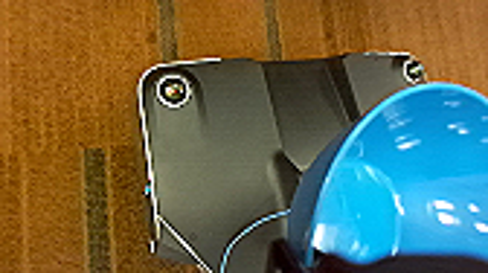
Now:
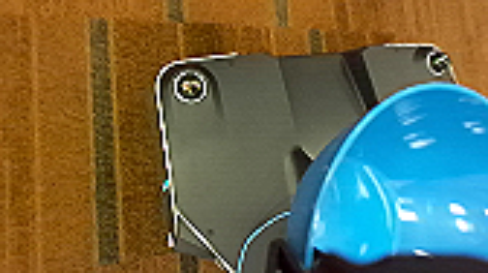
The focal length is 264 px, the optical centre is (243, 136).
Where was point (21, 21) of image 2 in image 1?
out of view
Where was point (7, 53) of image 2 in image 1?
out of view
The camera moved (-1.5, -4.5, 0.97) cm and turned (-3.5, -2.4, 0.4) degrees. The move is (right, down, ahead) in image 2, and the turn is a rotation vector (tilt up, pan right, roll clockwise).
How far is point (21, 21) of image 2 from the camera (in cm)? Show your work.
Match in image 1: out of view, so can't triangulate
Depth by eye: about 65.0 cm
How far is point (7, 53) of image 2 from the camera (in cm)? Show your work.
Match in image 1: out of view, so can't triangulate
Depth by eye: about 63.5 cm
